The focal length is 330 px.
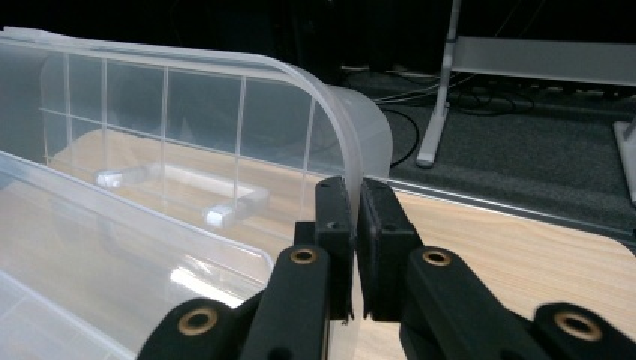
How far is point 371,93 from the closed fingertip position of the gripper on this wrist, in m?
1.811

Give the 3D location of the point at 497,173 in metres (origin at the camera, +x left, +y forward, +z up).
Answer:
(-0.727, 1.314, 0.028)

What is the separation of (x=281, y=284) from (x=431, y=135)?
1.521 m

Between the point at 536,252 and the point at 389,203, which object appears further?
the point at 536,252

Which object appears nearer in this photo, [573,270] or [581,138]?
[573,270]

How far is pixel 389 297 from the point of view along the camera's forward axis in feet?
0.246

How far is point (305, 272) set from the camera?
0.064 m

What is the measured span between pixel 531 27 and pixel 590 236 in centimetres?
135.5

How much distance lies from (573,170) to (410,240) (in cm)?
155.5

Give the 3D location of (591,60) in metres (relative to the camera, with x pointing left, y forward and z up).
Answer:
(-1.066, 1.260, 0.465)

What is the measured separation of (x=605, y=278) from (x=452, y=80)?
161.6 cm

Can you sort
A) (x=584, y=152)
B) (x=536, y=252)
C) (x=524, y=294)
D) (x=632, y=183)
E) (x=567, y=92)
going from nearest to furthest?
1. (x=524, y=294)
2. (x=536, y=252)
3. (x=632, y=183)
4. (x=584, y=152)
5. (x=567, y=92)

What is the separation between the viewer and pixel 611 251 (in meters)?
0.318

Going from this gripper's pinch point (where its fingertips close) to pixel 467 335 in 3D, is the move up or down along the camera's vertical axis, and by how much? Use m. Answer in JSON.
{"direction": "down", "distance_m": 0.017}

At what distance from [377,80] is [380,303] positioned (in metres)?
1.985

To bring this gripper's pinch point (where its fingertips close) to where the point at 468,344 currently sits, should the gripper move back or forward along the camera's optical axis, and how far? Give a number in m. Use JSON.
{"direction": "back", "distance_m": 0.065}

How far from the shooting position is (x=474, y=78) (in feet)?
5.698

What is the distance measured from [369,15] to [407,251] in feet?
6.169

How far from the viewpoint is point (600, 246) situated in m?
0.323

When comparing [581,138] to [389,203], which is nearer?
[389,203]

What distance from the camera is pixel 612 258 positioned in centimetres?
31.2

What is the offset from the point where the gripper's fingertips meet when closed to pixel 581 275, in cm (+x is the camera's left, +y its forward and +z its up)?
(-23.8, 19.1, -8.3)

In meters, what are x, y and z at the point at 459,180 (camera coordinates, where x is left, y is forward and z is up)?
(-0.571, 1.309, -0.003)

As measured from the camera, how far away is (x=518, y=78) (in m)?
1.694

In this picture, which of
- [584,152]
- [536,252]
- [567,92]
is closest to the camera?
[536,252]

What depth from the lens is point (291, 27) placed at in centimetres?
115.8

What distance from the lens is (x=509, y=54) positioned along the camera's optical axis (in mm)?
1336
